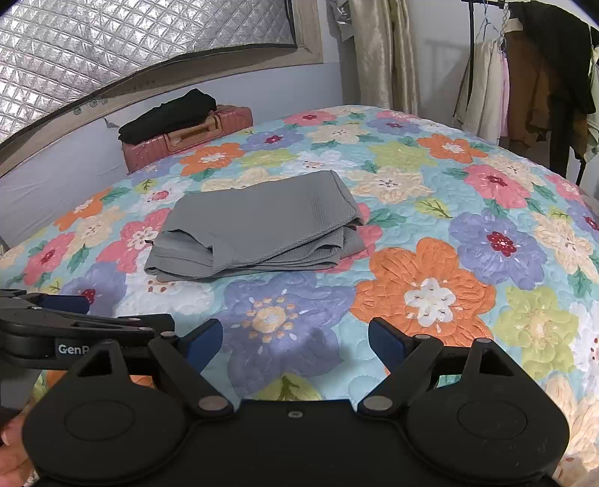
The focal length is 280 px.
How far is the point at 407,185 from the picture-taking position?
1.424 feet

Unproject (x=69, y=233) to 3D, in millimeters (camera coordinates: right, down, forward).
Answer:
(-506, -61, 476)

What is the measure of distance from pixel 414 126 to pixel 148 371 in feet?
2.69

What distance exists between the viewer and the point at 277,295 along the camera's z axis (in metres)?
0.28

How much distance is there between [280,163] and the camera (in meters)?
0.54

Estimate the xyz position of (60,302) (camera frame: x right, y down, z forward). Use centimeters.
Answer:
(-18.6, 3.3, 16.2)

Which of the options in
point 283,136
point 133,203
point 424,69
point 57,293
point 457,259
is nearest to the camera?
point 457,259

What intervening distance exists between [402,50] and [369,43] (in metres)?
0.19

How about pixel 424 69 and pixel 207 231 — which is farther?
pixel 424 69

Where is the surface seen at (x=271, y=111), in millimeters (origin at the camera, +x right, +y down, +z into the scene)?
(-102, -688, 1152)

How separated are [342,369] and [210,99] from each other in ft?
3.02

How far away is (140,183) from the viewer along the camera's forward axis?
0.58 meters

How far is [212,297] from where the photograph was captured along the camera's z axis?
0.966ft

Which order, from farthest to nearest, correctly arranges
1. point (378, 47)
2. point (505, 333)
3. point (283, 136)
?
point (378, 47)
point (283, 136)
point (505, 333)

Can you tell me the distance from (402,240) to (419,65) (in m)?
1.38

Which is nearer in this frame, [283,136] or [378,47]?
[283,136]

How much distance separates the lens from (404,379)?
0.07m

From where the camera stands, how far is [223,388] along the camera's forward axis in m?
0.22

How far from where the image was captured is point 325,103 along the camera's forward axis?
129.3cm

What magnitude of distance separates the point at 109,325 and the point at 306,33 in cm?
143.4

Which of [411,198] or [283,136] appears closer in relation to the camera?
[411,198]

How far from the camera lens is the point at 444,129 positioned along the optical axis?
2.186 feet

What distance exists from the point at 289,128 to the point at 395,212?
1.568 ft
